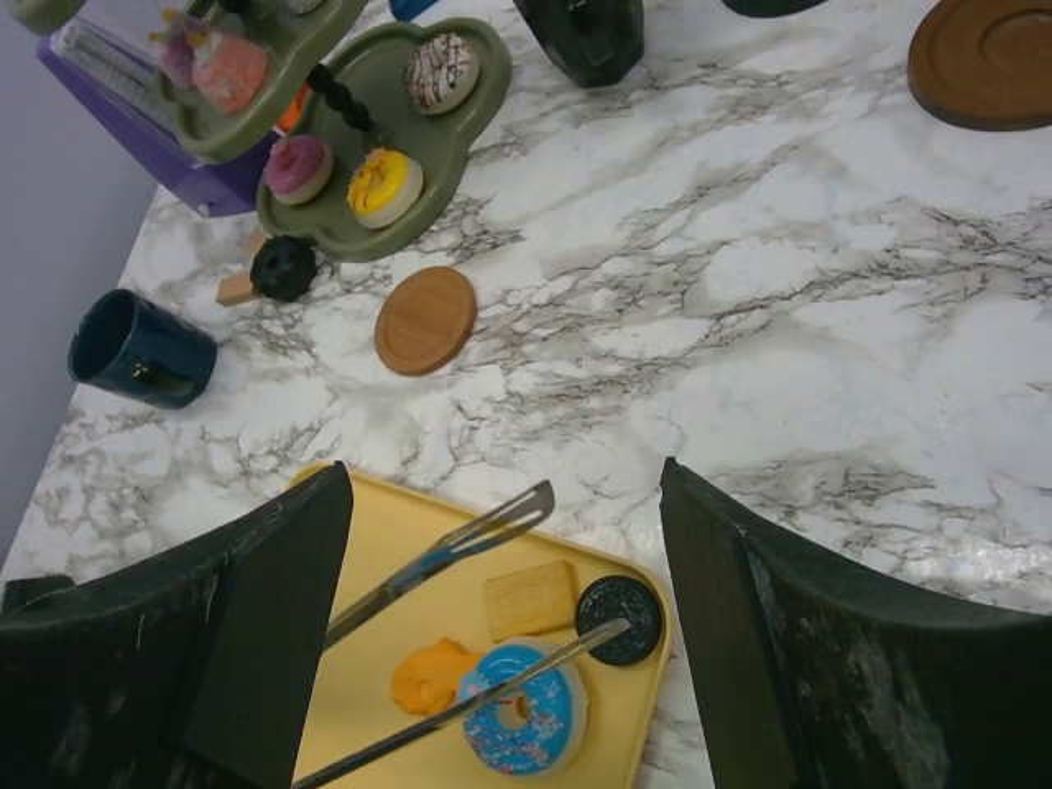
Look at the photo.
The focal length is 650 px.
Which direction on screen, down or up, brings the doughnut located at (444, 69) to the yellow plastic tray located at (396, 521)? Answer: Down.
At a 0.082 meters opening, is the doughnut located at (444, 69) too wide for the gripper fingers? True or false? Answer: False.
